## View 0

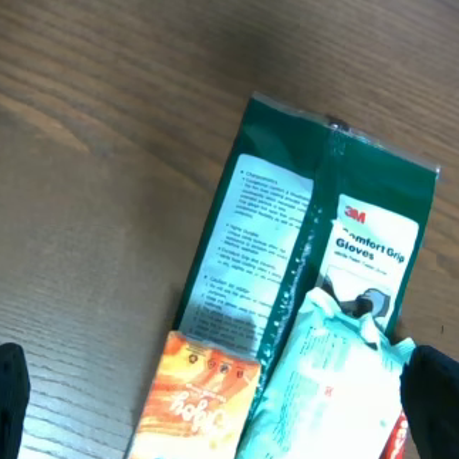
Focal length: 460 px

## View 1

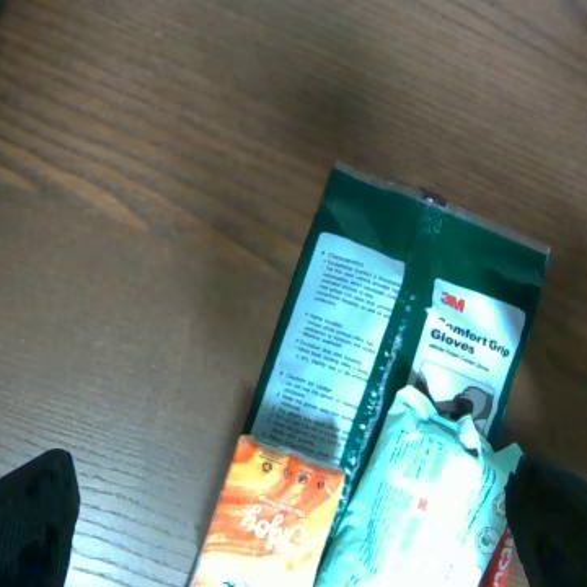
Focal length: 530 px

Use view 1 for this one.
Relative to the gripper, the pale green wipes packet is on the right.
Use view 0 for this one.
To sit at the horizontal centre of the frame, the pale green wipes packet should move left.
